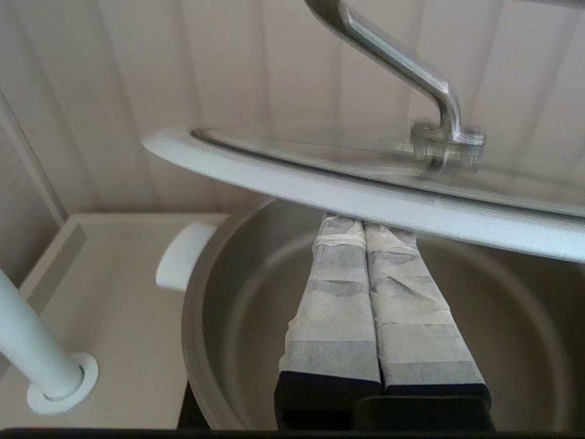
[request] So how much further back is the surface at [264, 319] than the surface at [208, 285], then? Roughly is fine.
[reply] By about 6 cm.
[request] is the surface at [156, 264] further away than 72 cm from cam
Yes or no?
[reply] No.
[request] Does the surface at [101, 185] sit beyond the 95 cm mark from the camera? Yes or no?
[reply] No.
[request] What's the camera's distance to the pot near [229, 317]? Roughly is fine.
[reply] The pot near [229, 317] sits about 35 cm away.
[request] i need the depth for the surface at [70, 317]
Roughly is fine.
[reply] 42 cm from the camera.
